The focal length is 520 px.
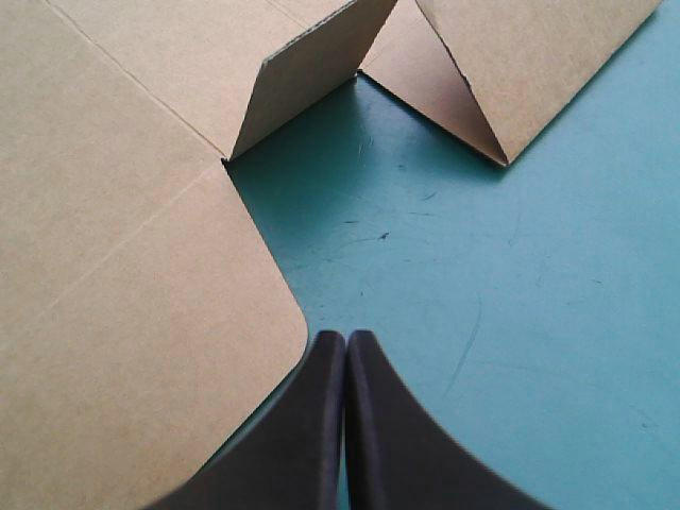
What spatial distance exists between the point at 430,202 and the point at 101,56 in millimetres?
203

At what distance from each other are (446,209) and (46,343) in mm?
195

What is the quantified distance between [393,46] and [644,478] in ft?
0.813

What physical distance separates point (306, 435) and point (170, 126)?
0.779 ft

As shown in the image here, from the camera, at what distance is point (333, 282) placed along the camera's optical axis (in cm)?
24.8

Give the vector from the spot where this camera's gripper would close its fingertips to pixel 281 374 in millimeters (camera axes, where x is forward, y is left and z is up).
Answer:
(105, 26, -30)

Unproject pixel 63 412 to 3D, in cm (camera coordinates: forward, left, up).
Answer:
(22.0, 11.4, -7.6)

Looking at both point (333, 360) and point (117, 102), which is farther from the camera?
point (117, 102)

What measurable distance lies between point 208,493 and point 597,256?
240 millimetres

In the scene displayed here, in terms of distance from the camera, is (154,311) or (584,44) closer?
(154,311)

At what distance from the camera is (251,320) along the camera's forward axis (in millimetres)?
238

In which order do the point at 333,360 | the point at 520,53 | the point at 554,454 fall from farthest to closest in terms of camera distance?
the point at 520,53 > the point at 554,454 > the point at 333,360

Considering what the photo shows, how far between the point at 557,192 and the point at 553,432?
117 millimetres

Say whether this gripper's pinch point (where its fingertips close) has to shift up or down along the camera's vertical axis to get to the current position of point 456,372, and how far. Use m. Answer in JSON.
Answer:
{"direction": "down", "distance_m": 0.030}

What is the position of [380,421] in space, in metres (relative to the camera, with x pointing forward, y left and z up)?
(0.082, -0.007, -0.030)

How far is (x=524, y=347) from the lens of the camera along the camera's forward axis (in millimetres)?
236

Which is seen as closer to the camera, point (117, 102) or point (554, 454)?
point (554, 454)

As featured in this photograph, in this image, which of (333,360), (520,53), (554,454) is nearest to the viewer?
(333,360)

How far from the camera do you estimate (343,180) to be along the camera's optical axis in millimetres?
272

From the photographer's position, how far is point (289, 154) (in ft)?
0.912

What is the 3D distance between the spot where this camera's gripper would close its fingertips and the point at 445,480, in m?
0.058

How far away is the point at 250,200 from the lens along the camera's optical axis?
26.6 centimetres

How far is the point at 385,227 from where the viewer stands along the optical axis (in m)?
0.261

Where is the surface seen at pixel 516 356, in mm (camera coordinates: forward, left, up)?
(234, -79, -56)

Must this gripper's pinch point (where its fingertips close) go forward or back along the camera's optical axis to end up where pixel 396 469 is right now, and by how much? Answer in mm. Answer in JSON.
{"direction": "back", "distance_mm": 54}

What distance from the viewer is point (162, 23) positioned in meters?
0.313

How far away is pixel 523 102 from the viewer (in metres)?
0.269
